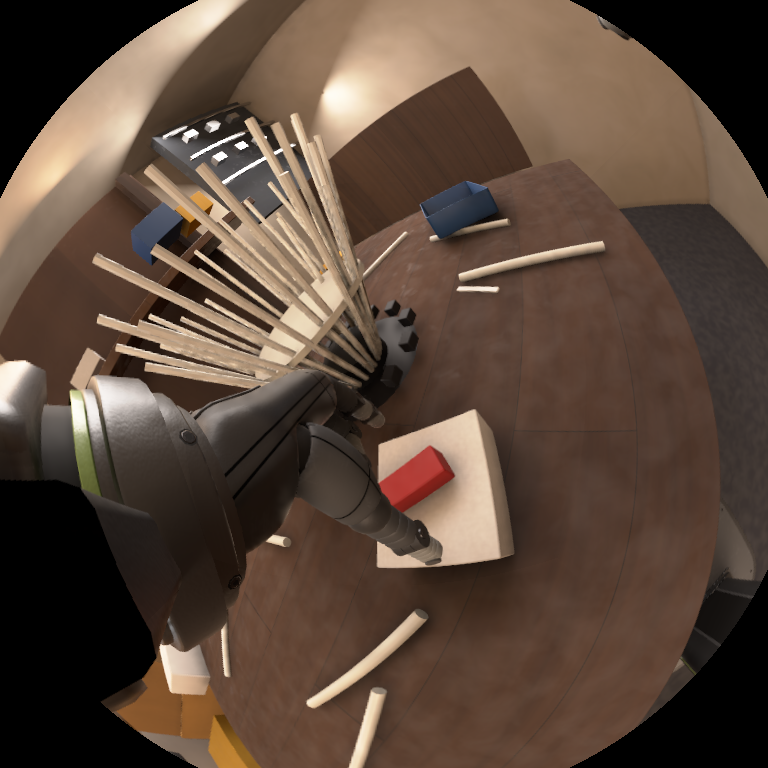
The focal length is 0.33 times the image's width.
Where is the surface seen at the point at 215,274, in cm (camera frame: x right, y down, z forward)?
(-99.0, -64.3, 118.9)

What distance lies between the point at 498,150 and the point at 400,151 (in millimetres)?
598

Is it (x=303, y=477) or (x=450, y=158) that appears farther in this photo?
(x=450, y=158)

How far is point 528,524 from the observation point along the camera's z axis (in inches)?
7.59

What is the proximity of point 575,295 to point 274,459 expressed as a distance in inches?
15.62

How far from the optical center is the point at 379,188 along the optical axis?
4.685 ft

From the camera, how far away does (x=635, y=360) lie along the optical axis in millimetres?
186

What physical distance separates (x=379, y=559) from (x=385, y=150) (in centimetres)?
189.2

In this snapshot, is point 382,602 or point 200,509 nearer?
point 200,509

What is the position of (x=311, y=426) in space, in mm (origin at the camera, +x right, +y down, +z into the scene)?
(-23, 14, 79)

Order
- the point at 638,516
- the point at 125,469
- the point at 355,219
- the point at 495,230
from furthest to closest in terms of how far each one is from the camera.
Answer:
the point at 355,219 → the point at 495,230 → the point at 638,516 → the point at 125,469

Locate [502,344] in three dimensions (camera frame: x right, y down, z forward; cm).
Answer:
(16.3, -5.4, 32.6)

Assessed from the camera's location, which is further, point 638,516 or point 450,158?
point 450,158

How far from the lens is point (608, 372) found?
20.7 centimetres

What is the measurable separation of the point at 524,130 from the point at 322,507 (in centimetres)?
218.5

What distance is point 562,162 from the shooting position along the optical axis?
466 mm

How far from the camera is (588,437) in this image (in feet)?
0.640

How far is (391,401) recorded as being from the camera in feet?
1.342

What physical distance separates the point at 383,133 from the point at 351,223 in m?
0.816

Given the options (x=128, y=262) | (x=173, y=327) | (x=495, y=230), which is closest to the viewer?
(x=173, y=327)

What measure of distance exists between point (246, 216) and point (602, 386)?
0.390 metres

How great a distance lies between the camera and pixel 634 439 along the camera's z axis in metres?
0.158

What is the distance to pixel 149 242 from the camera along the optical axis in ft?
2.166
